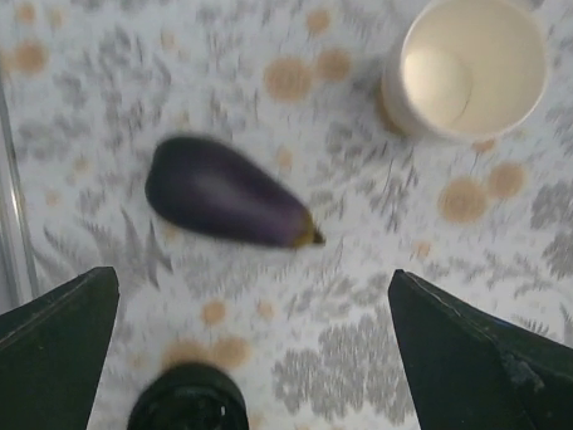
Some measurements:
Which direction and how far sideways to align the fingertips with the purple eggplant? (Unit: centimetres) No need to be exact.

left: 4

If we only count the gripper's forward direction, how far is the paper cup from the fingertips? (Unit: centimetres) No need to be exact. Number only.

24

Tell me the distance from the camera to the purple eggplant. (Unit: centimetres) No need to be exact. Number only.

36

lateral offset of the paper cup from the gripper fingers? (Unit: centimetres) No need to be exact.

right: 15

